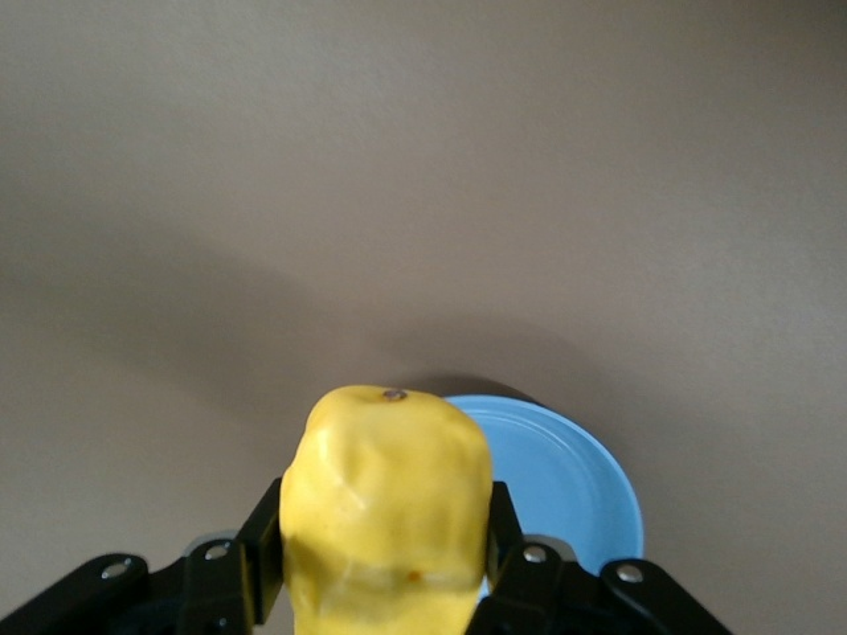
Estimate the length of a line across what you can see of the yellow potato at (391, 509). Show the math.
Real size ~ 5.5 cm
Edge pixels: (279, 509), (489, 509)
Apparent size = 489 - 279 = 210 px
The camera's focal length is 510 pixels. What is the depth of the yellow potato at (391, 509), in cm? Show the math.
Depth = focal length * real size / apparent size = 510 * 5.5 / 210 = 13.4 cm
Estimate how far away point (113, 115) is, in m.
0.278
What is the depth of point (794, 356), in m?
0.297
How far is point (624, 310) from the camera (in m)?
0.294
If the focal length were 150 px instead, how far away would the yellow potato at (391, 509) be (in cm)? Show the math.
Depth = focal length * real size / apparent size = 150 * 5.5 / 210 = 3.9 cm
